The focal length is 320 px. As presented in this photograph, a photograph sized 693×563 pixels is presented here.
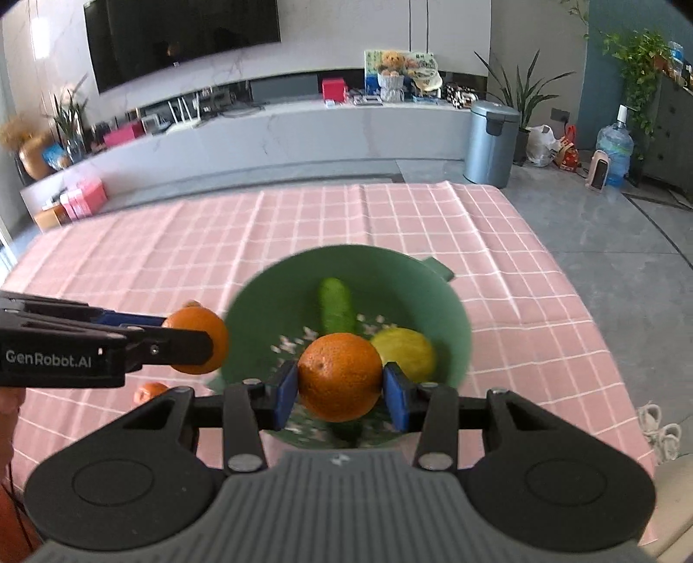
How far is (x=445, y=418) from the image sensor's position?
7.8cm

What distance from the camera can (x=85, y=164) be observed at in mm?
1484

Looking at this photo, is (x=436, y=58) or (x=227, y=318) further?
(x=436, y=58)

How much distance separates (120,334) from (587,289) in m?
1.241

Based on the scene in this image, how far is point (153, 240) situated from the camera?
1.598 feet

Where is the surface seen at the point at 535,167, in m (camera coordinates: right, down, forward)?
(1.166, -0.749, 1.599)

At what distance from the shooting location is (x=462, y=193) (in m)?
0.536

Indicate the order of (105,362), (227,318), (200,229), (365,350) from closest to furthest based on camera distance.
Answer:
(105,362) < (365,350) < (227,318) < (200,229)

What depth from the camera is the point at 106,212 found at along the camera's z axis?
1.529 meters

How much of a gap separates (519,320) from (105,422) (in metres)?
0.471

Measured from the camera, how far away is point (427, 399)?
0.098m

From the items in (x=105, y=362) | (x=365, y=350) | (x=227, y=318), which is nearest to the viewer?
(x=105, y=362)

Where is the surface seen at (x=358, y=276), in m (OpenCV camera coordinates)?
(0.016, -0.015, 0.317)

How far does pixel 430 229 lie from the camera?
0.459 meters

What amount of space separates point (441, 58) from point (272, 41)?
3.066ft

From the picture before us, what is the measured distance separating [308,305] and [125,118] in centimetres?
217.6

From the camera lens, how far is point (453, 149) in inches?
62.42

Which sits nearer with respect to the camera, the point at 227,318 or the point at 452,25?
the point at 227,318

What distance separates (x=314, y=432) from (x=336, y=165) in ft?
5.133

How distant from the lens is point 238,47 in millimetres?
1284

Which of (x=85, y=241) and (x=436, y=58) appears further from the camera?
(x=436, y=58)

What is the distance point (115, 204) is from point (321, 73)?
1449 millimetres

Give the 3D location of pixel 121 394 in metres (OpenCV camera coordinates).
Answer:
(-0.241, 0.112, 0.283)
